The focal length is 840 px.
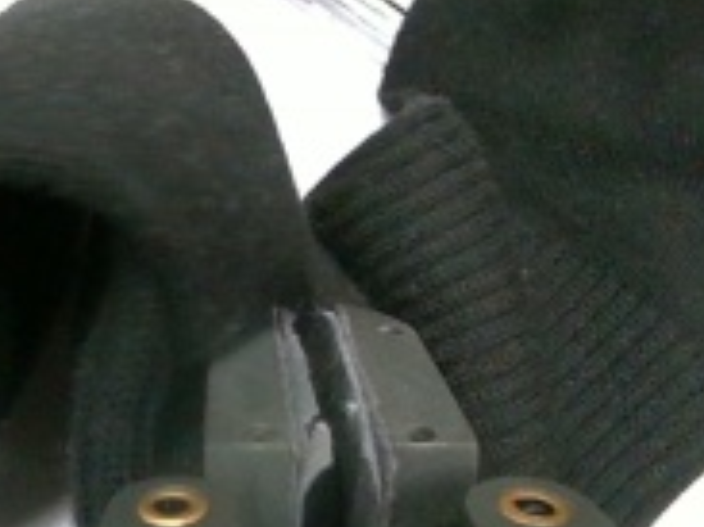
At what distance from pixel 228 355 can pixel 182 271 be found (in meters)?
0.012

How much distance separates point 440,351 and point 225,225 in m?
0.036

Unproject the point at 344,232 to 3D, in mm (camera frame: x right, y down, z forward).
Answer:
(-1, -4, 112)

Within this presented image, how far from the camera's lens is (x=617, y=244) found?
0.410 ft

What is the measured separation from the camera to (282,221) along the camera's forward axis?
3.68 inches

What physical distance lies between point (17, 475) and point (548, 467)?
0.068 meters

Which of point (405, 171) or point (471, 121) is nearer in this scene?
point (405, 171)

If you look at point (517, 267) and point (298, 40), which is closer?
point (517, 267)

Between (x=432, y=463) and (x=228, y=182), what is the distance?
0.113ft

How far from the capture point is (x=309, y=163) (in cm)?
14.7

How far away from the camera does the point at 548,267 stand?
0.121 m

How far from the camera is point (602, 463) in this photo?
10.6cm

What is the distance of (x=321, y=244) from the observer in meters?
0.113

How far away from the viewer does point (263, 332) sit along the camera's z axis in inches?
3.61

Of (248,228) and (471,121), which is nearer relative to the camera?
(248,228)

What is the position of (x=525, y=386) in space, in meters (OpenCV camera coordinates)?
(0.021, 0.015, 0.105)

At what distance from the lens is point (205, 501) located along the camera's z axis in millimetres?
65
